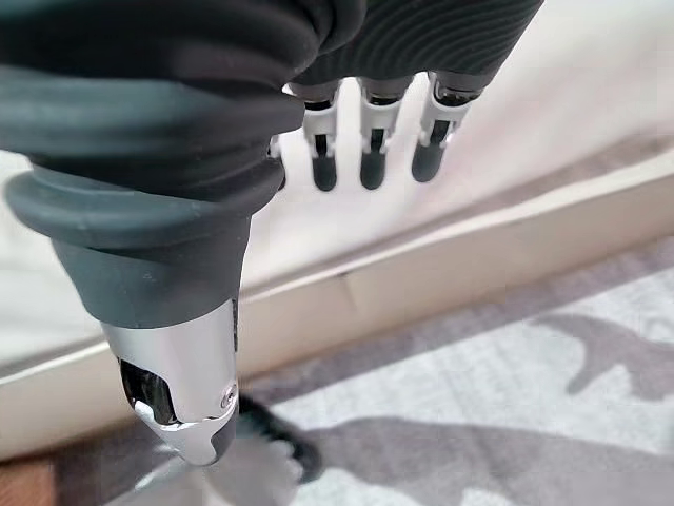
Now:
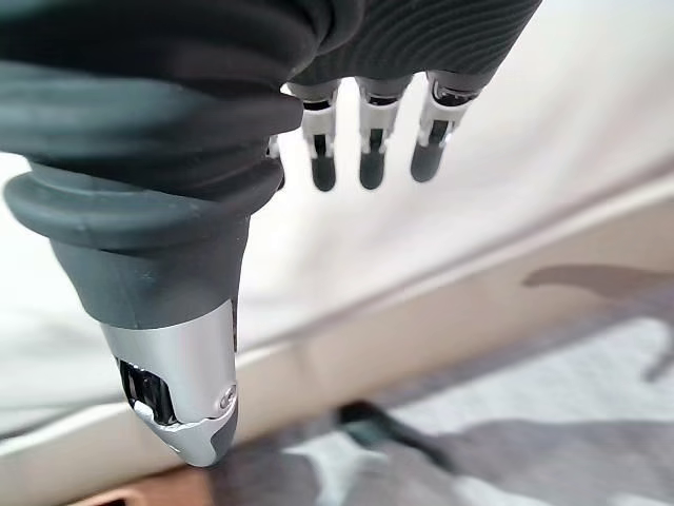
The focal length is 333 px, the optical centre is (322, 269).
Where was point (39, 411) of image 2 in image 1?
out of view
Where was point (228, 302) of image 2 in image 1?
on the gripper
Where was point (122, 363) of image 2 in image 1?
on the gripper
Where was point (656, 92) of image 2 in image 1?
[510, 129]
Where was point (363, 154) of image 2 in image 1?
on the gripper
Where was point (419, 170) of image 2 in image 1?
on the gripper
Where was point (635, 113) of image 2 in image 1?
[492, 146]
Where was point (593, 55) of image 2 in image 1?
hidden
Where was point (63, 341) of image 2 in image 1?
out of view
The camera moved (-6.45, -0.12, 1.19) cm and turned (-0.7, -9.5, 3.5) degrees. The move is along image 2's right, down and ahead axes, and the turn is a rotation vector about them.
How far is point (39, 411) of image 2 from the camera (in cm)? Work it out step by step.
Same point in image 1: out of view, so can't triangulate
Depth by eye ≈ 43.3 cm
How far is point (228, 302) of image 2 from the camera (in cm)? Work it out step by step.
Same point in image 1: it moves with the camera, so can't triangulate
Depth by eye ≈ 7.8 cm
